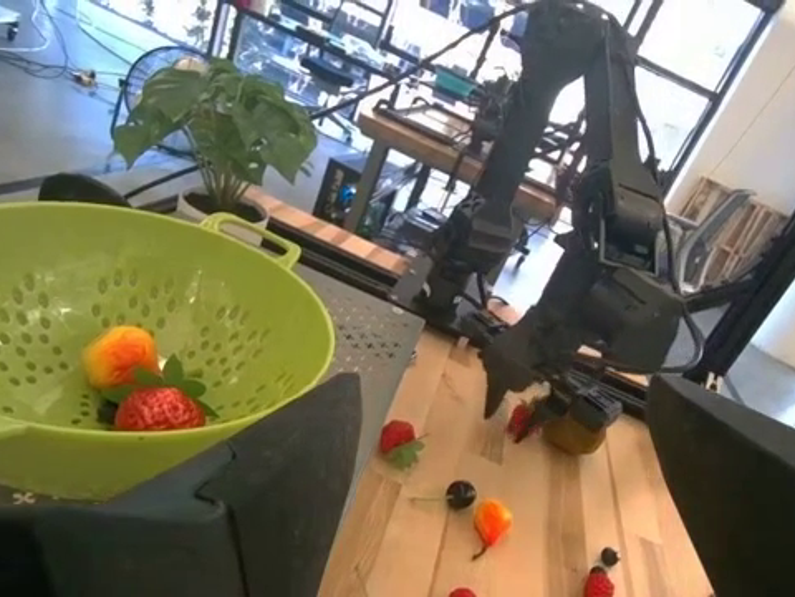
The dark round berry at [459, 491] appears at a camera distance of 460mm.
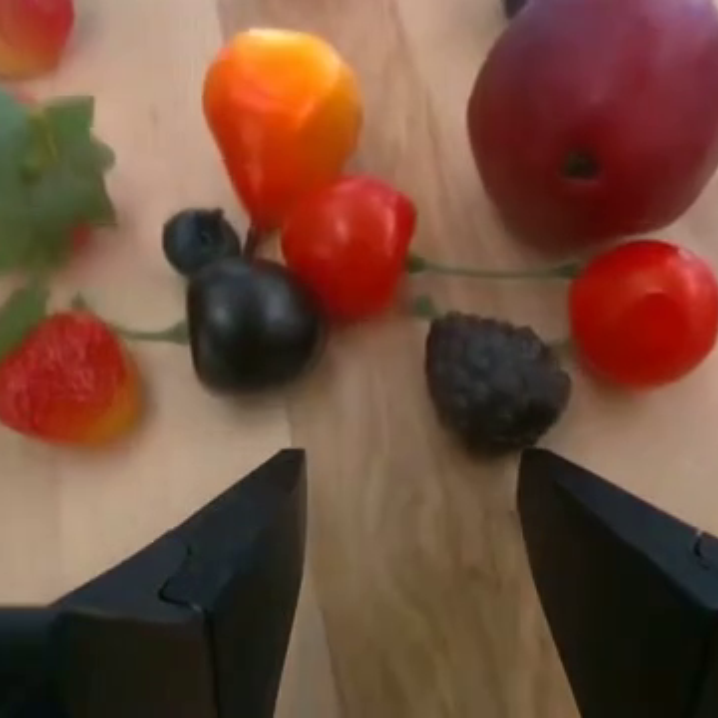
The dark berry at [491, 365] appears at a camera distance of 107mm.
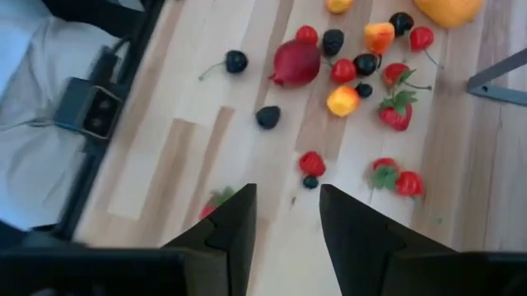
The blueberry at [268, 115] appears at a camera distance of 265mm.
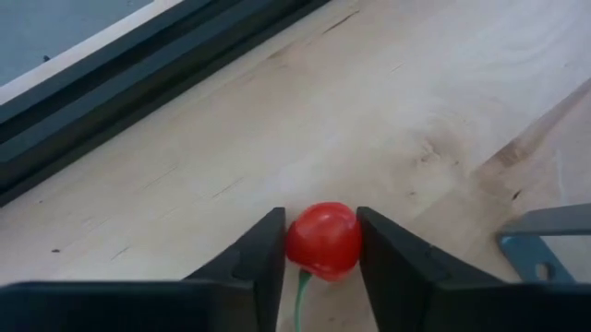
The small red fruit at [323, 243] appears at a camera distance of 91mm.
